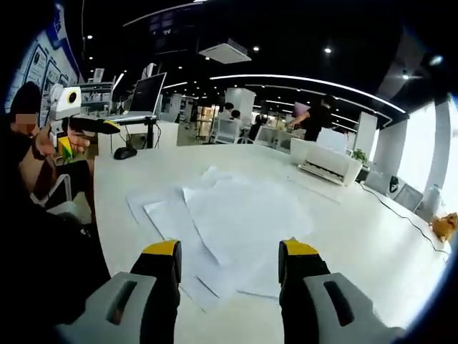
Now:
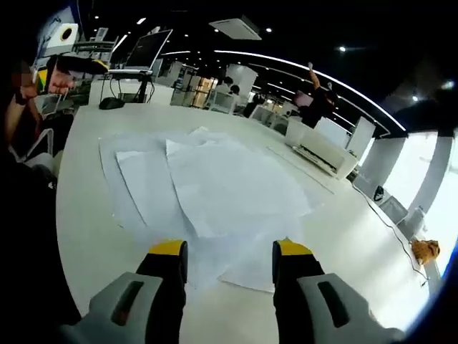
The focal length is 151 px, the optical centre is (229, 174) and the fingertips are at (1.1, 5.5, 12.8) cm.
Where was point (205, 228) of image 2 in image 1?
[224, 257]
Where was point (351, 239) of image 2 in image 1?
[366, 244]
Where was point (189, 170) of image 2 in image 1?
[206, 212]
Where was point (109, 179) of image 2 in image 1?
[143, 228]
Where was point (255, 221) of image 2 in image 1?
[265, 245]
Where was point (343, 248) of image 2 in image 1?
[360, 253]
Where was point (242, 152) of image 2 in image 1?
[250, 185]
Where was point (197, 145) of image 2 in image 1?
[209, 187]
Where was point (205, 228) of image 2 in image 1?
[225, 259]
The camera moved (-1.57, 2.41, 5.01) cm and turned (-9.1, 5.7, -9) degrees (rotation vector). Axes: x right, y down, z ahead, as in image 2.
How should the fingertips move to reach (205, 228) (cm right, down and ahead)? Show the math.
Match in image 1: (224, 257)
Lens distortion: too large to triangulate
Depth by eye ~ 14.4 cm
Right of the camera ~ -2.5 cm
Down from the camera ~ 5.5 cm
From the fingertips = (right, down, depth) - fingertips = (-2.5, 5.5, 14.4) - (1.1, 5.5, 12.8) = (-3.6, 0.0, 1.6) cm
Would the fingertips close on that exact spot? no
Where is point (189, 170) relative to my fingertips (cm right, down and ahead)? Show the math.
Match in image 1: (206, 212)
Lens distortion: too large to triangulate
Depth by eye ~ 22.2 cm
Right of the camera = (x - centre x) * depth / focal length = (189 - 229) * 22.2 / 151 = -5.9 cm
Down from the camera = (y - centre y) * depth / focal length = (170 - 174) * 22.2 / 151 = -0.6 cm
From the fingertips = (right, down, depth) - fingertips = (-5.9, -0.6, 22.2) - (1.1, 5.5, 12.8) = (-7.0, -6.1, 9.4) cm
Would the fingertips close on that exact spot? no
